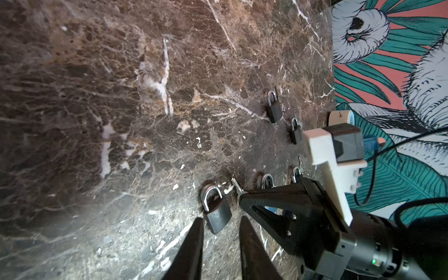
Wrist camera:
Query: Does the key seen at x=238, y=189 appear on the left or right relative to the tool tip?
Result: right
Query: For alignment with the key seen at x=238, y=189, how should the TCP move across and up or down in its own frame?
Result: right: 29 mm / down: 73 mm
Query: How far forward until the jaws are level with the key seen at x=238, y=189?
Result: around 102 mm
